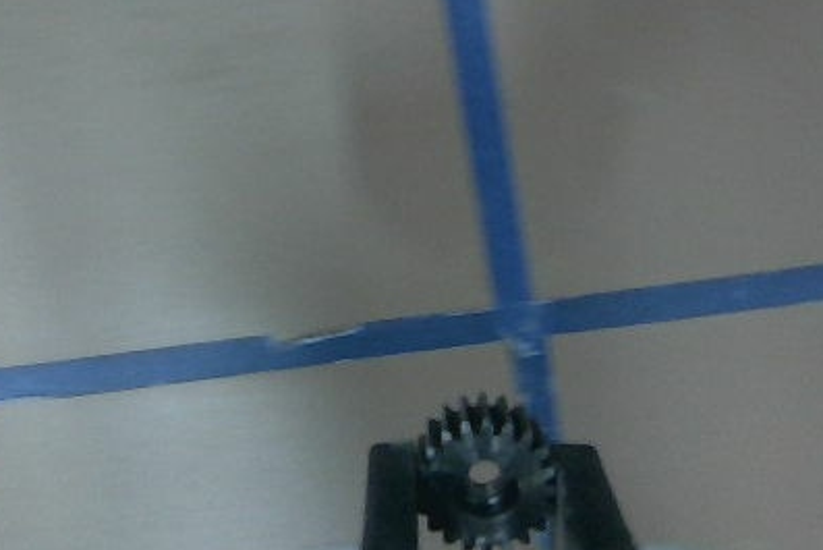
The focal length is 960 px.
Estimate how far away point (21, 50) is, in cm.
22.6
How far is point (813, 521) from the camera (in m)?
0.26
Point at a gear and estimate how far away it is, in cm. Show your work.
Pixel: (488, 472)
Endpoints: (419, 474), (554, 474)
Span in pixels = 554 - 419 = 135 px
Real span ≈ 2.0 cm
Depth = focal length * real span / span in pixels = 960 * 2.0 / 135 = 14.2 cm
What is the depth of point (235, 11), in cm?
22.5
